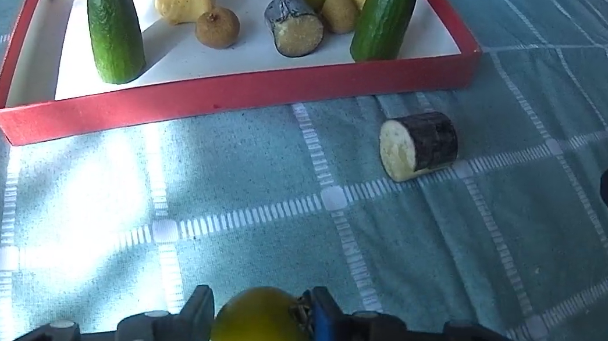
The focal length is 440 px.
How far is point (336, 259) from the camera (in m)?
0.214
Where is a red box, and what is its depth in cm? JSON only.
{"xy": [27, 118], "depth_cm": 22.1}
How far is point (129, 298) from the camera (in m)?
0.197
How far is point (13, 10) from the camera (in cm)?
32.1
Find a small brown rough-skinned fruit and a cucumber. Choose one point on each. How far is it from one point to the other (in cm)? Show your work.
Small brown rough-skinned fruit: at (217, 27), depth ≈ 26.9 cm
Cucumber: at (386, 16), depth ≈ 25.5 cm
Gap in the image plane ≈ 10.8 cm
Depth gap = 26.9 - 25.5 = 1.4 cm
Distance = √(gap in the image plane² + depth gap²) = √(10.8² + 1.4²) = 10.9 cm
